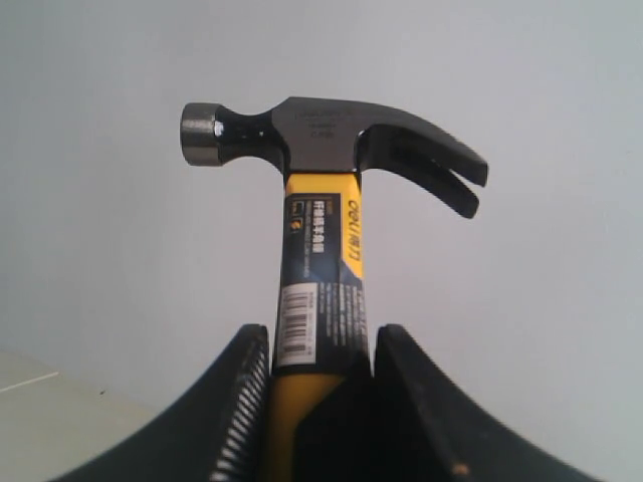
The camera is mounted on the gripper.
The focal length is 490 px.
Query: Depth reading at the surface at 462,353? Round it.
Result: About 54 centimeters.
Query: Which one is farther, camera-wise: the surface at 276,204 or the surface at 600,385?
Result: The surface at 276,204.
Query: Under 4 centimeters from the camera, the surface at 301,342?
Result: No.
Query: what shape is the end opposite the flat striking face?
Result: a curved, split claw
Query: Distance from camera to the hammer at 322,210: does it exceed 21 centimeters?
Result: No.
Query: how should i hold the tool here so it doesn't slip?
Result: grip it firmly by the handle
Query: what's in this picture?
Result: a claw hammer with a black and yellow handle is held upright between two dark gripper fingers in front of a plain pale wall.
